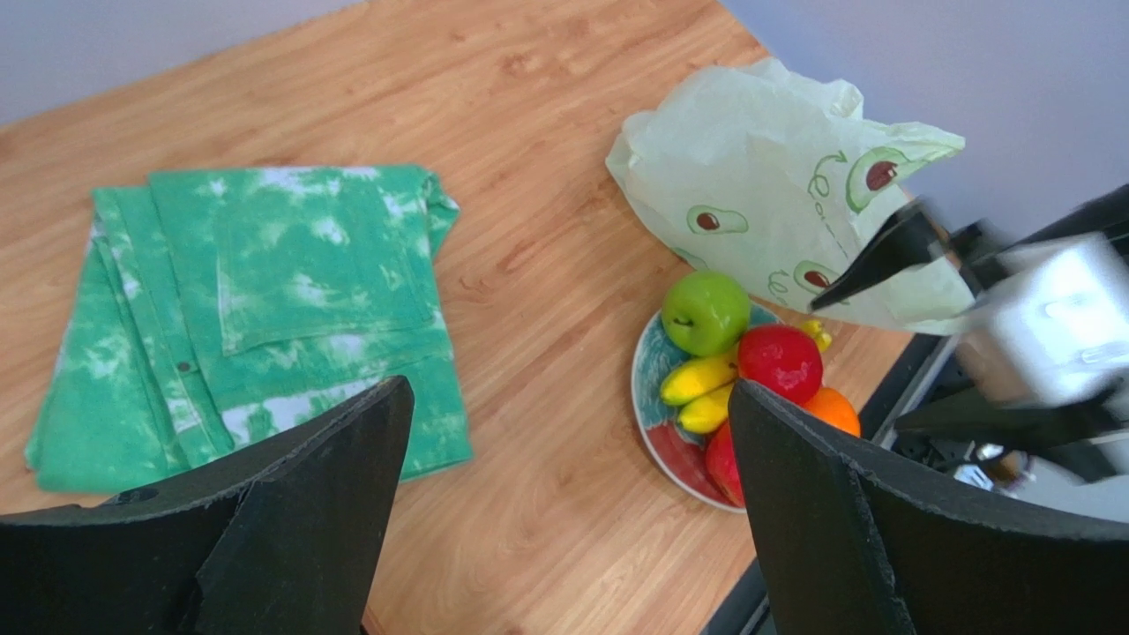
Question: How far back from the lens is the green-and-white cloth at 257,305?
Answer: 44.8cm

Question: Guess how far the green apple at 707,305 is from the lens.
Answer: 50.6cm

Question: What's the actual width across the green apple at 707,305?
Answer: 7.8cm

Question: What is the depth value of the patterned plate at 676,446?
Answer: 52.8cm

